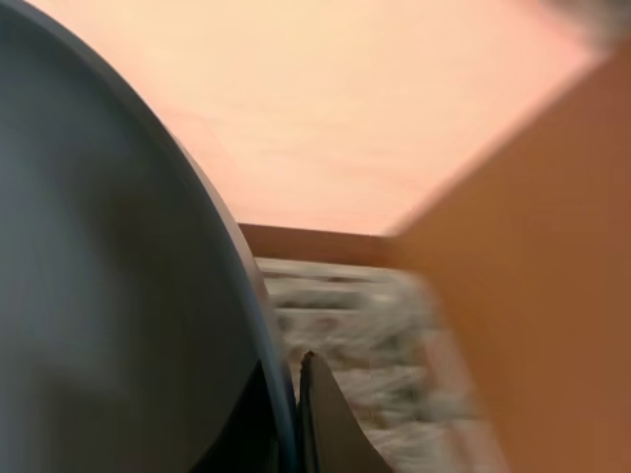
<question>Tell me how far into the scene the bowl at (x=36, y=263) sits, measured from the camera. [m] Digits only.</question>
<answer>0.121</answer>
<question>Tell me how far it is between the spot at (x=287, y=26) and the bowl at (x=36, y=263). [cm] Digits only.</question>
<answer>28.5</answer>
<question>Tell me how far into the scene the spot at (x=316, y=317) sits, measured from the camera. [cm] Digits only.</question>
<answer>45.4</answer>
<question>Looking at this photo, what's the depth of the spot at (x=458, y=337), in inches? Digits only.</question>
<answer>22.0</answer>
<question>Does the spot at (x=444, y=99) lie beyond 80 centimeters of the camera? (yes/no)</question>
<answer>No</answer>
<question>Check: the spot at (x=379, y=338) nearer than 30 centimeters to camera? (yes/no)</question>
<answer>No</answer>
